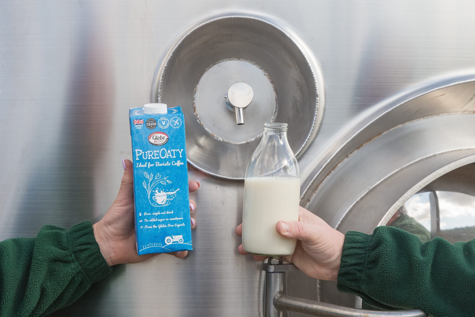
Operator: Could you tell me how long the pureoaty carton seen at <160, 179> is in the real world, in mm?
Robot: 197
Operator: Jaw opening for the pureoaty carton seen at <160, 179>, in mm?
Robot: 70
Operator: teleop here, will the glass milk bottle seen at <270, 193> fit between the pads at 100 mm open?
Robot: yes
Operator: What's the distance to the glass milk bottle seen at <270, 193> from the camera position, in mm?
Robot: 652
Operator: Give me the range from the camera to the pureoaty carton seen at <160, 179>. (Unit: mm)
Robot: 635
